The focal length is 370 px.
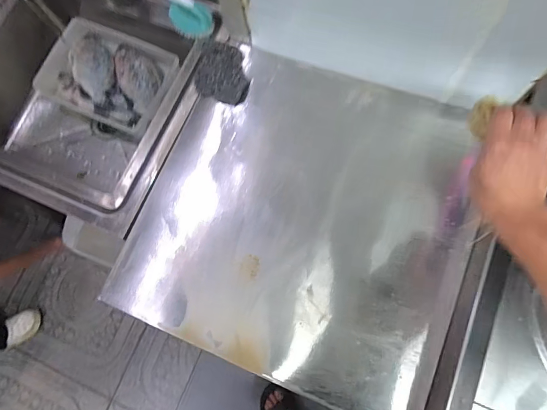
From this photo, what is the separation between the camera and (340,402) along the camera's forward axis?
60.8 cm

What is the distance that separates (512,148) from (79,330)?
61.72 inches

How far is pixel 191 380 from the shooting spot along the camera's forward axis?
1.40 metres

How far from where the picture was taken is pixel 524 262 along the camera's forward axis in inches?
15.57

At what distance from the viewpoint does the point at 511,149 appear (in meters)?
0.44

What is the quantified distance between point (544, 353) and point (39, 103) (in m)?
1.29

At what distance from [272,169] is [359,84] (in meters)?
0.24

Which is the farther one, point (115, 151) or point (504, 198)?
point (115, 151)

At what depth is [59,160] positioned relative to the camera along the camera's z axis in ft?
3.29

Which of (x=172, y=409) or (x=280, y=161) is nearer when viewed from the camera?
(x=280, y=161)

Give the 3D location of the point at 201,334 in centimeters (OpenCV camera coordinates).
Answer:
(-13.0, 23.2, 66.7)

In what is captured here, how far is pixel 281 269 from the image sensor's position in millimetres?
686

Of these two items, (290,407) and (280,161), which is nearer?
(280,161)

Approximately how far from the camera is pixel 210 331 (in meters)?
0.67

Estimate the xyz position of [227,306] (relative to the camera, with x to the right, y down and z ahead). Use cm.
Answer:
(-8.3, 18.4, 67.7)

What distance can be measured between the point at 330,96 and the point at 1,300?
1.56 metres

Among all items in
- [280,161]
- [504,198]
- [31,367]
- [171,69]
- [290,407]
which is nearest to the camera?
[504,198]

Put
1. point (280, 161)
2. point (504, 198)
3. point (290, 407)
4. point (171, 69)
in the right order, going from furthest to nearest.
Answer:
point (290, 407), point (171, 69), point (280, 161), point (504, 198)

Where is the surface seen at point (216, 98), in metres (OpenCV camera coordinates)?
(-0.119, -0.222, 0.773)

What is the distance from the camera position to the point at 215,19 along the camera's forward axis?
82.3 centimetres

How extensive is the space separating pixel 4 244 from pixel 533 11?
1.90m

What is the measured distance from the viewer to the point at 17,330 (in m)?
1.44

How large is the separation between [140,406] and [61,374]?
332mm
